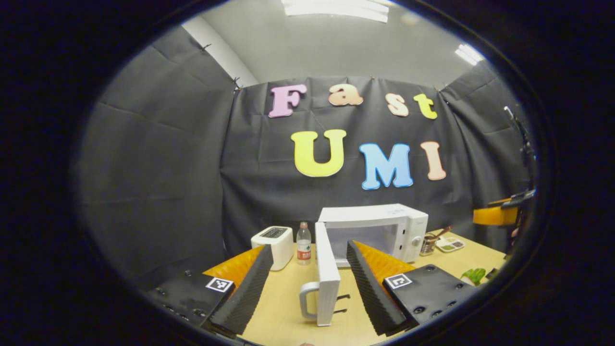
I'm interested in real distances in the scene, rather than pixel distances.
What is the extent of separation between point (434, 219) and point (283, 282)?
1.062 metres

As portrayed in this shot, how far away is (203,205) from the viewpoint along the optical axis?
0.761 metres

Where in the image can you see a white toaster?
(274, 245)

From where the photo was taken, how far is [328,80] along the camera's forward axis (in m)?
1.083

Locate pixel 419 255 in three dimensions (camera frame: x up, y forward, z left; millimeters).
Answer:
(-462, 517, -568)

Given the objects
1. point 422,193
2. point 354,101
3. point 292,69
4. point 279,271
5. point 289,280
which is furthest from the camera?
point 292,69

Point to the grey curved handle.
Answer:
[307,300]

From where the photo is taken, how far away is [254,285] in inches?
3.05

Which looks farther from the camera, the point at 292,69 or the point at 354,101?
the point at 292,69

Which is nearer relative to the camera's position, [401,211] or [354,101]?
[401,211]

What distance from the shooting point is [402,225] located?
19.85 inches

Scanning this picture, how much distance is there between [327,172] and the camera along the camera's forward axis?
936 mm

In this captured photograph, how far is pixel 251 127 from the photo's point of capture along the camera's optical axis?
103.1 cm

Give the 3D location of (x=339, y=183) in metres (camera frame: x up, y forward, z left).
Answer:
(-0.056, 0.927, -0.195)

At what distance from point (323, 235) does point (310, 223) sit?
0.505 m

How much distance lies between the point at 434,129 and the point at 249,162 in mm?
1492

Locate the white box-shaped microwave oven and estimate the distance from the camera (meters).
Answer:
(379, 230), 0.620 meters

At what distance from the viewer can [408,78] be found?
1.684m

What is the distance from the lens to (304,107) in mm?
1039

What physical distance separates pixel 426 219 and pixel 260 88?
5.176ft
